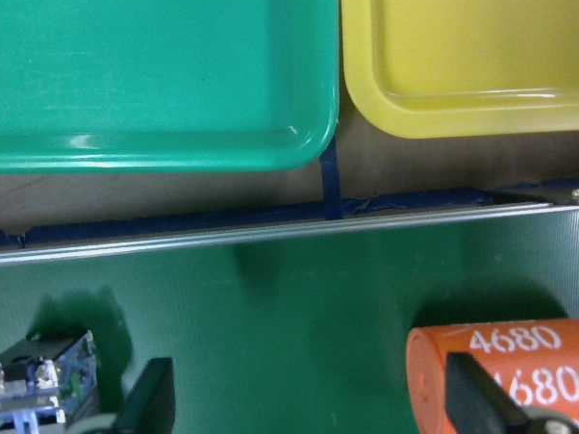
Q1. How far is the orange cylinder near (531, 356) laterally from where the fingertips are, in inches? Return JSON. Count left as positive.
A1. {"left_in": -3.4}

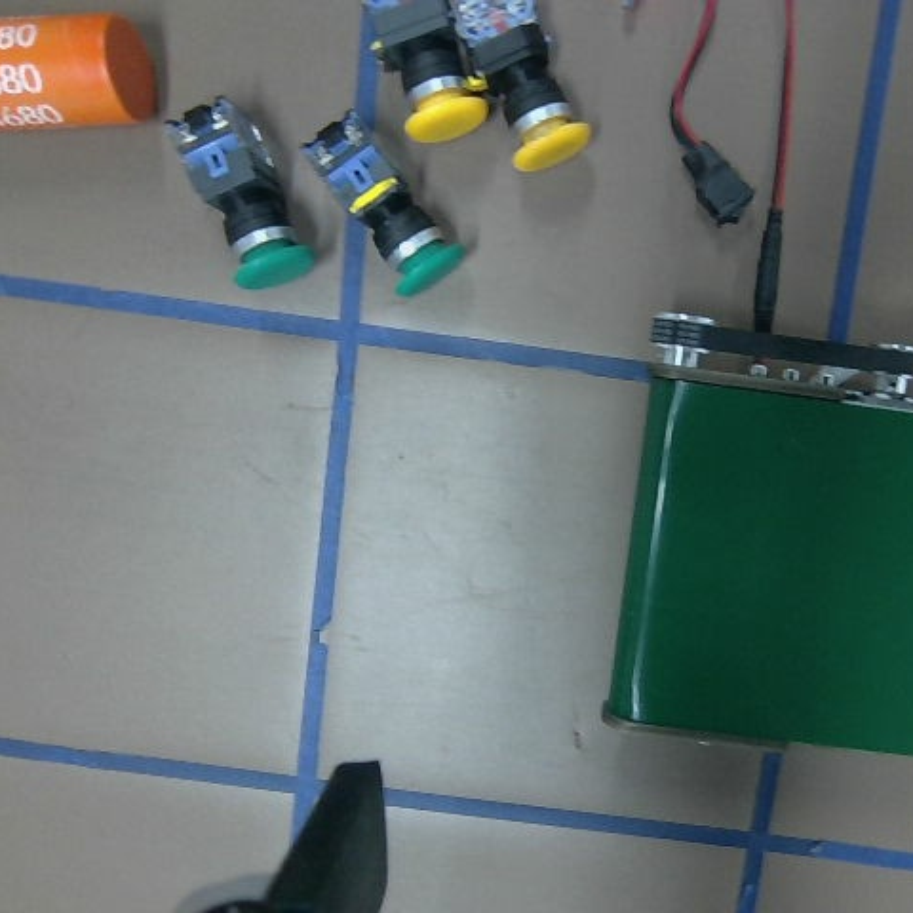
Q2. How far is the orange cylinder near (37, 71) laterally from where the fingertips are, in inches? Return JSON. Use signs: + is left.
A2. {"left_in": 9.7}

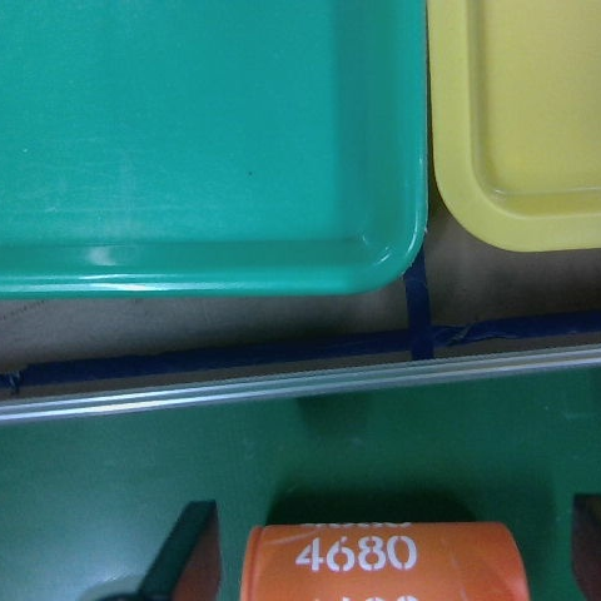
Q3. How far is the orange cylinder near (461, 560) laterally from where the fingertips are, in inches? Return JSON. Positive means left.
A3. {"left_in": -0.8}

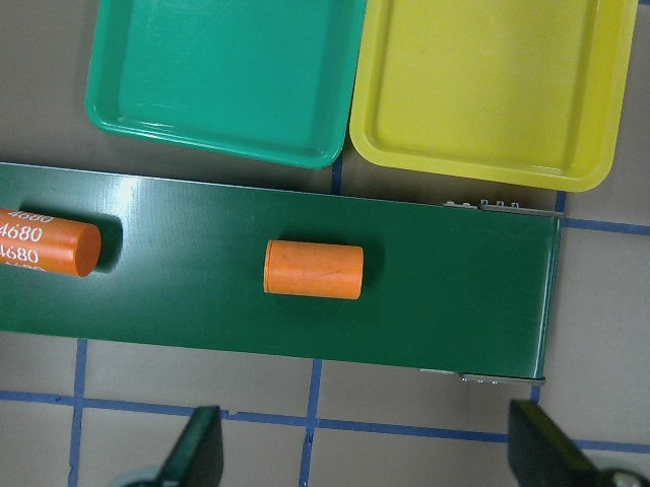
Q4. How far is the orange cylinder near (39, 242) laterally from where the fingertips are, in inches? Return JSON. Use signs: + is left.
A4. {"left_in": 9.9}

